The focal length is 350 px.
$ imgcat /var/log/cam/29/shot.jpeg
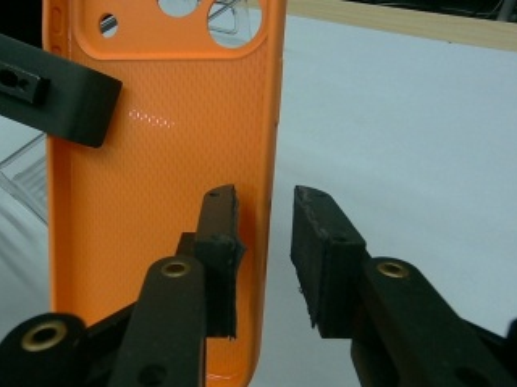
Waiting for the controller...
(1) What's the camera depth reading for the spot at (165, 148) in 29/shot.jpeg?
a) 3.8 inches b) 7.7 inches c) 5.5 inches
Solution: a) 3.8 inches
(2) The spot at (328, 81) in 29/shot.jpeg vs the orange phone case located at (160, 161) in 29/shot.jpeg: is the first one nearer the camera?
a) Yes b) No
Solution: b) No
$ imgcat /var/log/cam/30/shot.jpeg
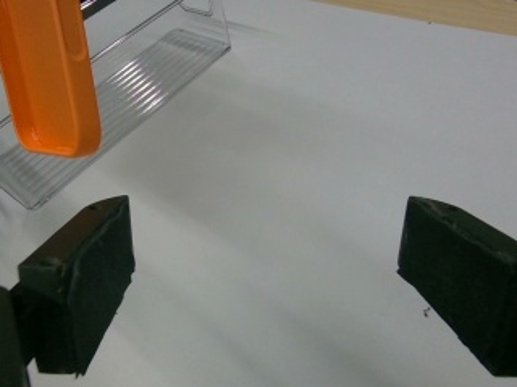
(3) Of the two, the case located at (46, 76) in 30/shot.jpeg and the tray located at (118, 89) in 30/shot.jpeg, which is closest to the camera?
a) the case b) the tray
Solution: a) the case
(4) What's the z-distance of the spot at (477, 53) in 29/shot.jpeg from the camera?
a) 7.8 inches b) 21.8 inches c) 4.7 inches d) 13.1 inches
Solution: d) 13.1 inches
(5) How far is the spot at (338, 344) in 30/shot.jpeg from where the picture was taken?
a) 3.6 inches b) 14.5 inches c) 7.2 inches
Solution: c) 7.2 inches
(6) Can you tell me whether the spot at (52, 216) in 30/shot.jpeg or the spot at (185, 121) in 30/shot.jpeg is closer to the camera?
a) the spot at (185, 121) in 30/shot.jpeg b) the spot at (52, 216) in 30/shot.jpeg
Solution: b) the spot at (52, 216) in 30/shot.jpeg
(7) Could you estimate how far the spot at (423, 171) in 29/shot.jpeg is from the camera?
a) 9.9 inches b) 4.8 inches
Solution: a) 9.9 inches
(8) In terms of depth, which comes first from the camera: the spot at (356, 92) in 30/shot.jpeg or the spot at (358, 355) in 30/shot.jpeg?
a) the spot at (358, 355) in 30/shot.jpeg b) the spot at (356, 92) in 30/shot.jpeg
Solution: a) the spot at (358, 355) in 30/shot.jpeg
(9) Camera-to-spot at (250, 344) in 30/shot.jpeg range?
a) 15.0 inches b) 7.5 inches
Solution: b) 7.5 inches
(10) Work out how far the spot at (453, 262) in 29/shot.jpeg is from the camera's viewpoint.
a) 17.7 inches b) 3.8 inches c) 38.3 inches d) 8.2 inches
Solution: d) 8.2 inches
